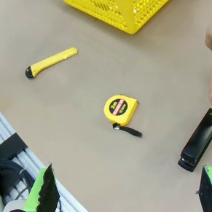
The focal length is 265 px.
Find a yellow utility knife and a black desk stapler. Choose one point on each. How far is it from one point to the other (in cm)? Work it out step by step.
Yellow utility knife: at (50, 62), depth ≈ 64.7 cm
Black desk stapler: at (202, 139), depth ≈ 44.2 cm
Difference across the image ≈ 35.8 cm
Depth difference = 64.7 − 44.2 = 20.5 cm
Distance = √(difference across the image² + depth difference²) = √(35.8² + 20.5²) = 41.3 cm
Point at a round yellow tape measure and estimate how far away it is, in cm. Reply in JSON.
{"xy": [119, 111], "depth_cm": 52.6}
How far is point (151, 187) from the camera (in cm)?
45.7
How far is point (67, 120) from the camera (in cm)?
56.3
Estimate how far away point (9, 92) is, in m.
0.639
